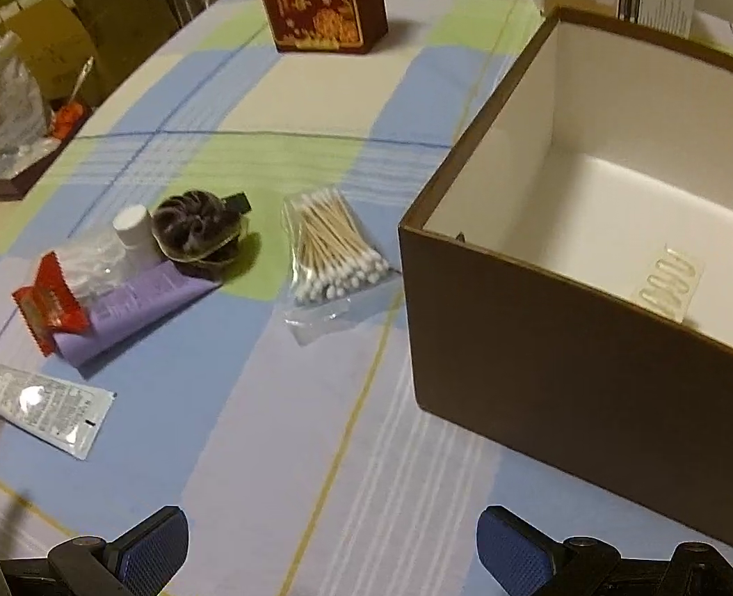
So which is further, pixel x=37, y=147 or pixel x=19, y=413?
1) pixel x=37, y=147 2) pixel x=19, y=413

1

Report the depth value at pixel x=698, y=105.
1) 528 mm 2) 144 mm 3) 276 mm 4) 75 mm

3

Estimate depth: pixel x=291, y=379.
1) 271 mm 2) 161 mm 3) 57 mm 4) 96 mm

1

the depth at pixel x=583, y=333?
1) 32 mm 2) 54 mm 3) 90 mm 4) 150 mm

4

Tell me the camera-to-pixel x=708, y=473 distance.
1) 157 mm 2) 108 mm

1

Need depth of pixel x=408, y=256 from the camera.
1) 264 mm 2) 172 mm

2

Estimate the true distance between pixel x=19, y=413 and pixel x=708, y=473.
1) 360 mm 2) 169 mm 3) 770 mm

1

